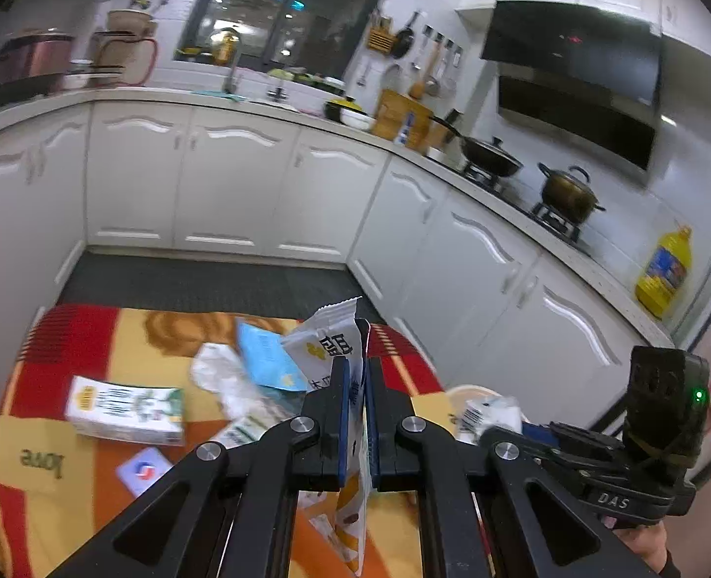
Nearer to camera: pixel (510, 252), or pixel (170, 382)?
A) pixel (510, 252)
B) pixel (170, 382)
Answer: B) pixel (170, 382)
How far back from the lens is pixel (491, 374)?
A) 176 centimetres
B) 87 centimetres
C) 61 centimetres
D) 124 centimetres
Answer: B) 87 centimetres
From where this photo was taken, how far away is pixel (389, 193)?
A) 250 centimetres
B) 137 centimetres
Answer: B) 137 centimetres
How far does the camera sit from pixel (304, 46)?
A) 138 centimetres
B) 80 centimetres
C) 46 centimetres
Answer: A) 138 centimetres
